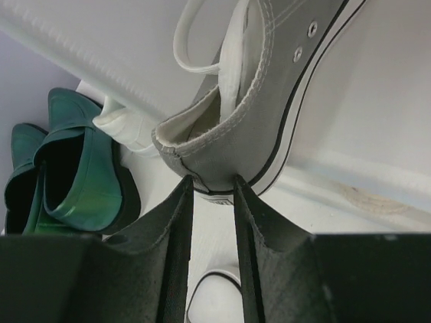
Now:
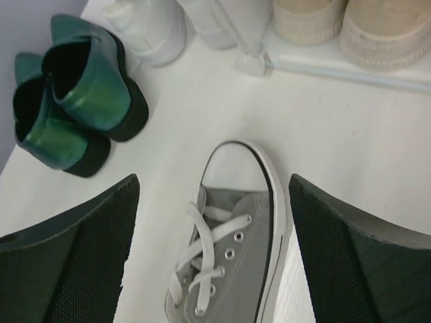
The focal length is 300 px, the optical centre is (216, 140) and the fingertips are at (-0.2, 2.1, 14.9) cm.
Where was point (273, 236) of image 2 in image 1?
out of view
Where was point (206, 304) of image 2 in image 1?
out of view
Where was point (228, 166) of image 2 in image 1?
[211, 303]
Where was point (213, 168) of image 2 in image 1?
[198, 308]
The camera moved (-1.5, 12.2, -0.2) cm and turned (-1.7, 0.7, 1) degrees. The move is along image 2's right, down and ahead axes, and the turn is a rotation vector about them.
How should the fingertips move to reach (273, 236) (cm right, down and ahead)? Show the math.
In image 1: out of view, so can't triangulate
Depth ~ 26.8 cm
Right of the camera = (x - centre x) * depth / focal length = (273 - 216) * 26.8 / 300 = 5.1 cm
Down from the camera = (y - centre y) * depth / focal length = (236 - 140) * 26.8 / 300 = 8.6 cm
From the fingertips = (right, down, depth) - fingertips = (5.1, 8.6, 26.8) - (-0.2, 2.1, 14.9) = (5.3, 6.5, 11.9) cm
Would closing now pinch that exact spot? no
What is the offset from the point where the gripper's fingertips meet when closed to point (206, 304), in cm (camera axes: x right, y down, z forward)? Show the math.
In image 1: out of view, so can't triangulate
Depth ~ 23.8 cm
Right of the camera ~ -0.9 cm
Down from the camera ~ 13.2 cm
From the fingertips = (right, down, depth) - fingertips = (-0.9, 13.2, 23.8) - (-0.2, 2.1, 14.9) = (-0.7, 11.1, 8.9) cm
Would closing now pinch that exact spot? no
